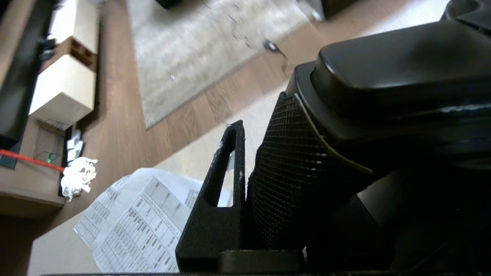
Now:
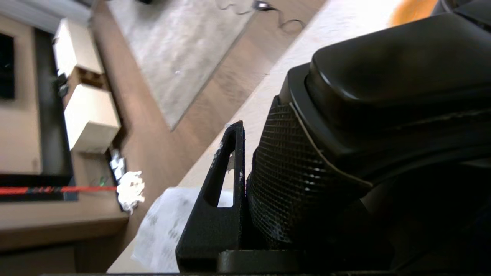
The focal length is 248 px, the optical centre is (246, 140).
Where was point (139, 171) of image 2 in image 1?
[95, 160]
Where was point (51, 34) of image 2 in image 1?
[56, 1]
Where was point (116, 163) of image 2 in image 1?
[73, 144]
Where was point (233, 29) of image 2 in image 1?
[238, 57]
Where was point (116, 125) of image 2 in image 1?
[89, 106]
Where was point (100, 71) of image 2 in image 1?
[94, 51]
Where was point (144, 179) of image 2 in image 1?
[97, 169]
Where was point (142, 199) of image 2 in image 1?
[88, 189]
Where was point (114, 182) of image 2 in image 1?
[63, 162]
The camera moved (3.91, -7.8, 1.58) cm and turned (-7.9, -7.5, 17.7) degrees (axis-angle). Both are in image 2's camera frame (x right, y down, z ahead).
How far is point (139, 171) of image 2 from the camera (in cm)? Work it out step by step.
Same point in image 1: (95, 160)
Lens distortion: small
Without the rotation = (95, 160) rotated by (7.9, 7.5, -17.7) degrees = (145, 163)
Disparity in y = 163 - 171 = -8 px, too small to triangulate
Estimated depth: about 223.6 cm
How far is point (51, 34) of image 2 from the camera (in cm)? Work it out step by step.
Same point in image 1: (56, 1)
Lens distortion: small
Without the rotation = (56, 1) rotated by (7.9, 7.5, -17.7) degrees = (56, 30)
Disparity in x = 56 - 51 = 5 px, too small to triangulate
Estimated depth: about 331.9 cm
